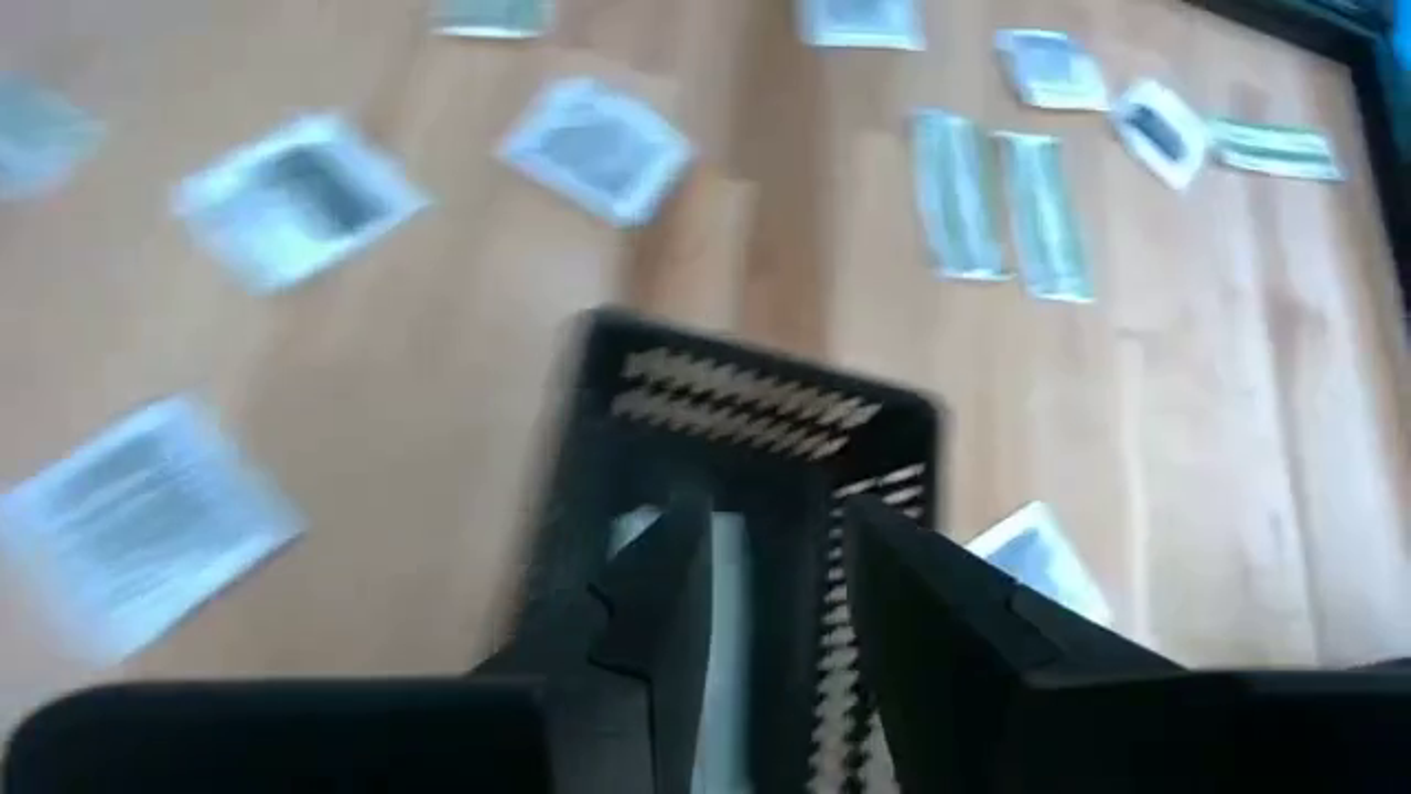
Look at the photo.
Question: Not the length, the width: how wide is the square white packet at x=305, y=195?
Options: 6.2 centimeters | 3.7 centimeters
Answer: 6.2 centimeters

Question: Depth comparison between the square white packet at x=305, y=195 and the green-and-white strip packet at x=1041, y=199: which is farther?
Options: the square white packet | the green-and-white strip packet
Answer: the green-and-white strip packet

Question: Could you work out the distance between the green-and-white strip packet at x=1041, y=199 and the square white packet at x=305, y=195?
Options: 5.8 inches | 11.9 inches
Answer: 11.9 inches

